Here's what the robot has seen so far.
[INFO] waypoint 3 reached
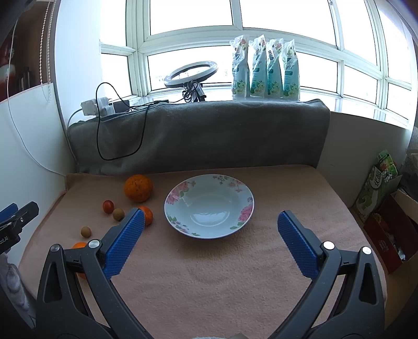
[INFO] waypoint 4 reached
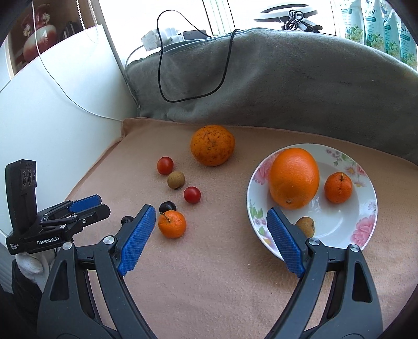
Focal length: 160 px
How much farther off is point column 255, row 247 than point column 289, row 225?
Around 0.077 m, I think.
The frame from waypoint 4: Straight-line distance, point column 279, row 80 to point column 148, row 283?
roughly 0.330 m
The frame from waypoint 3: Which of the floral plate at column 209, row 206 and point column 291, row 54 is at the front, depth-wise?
The nearer one is the floral plate at column 209, row 206.
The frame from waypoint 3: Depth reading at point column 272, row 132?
Looks like 0.375 m.
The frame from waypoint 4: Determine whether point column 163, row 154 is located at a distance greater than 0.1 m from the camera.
yes
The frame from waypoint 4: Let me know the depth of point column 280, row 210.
Around 0.104 m.
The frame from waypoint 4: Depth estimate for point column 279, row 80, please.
Estimated at 0.198 m.
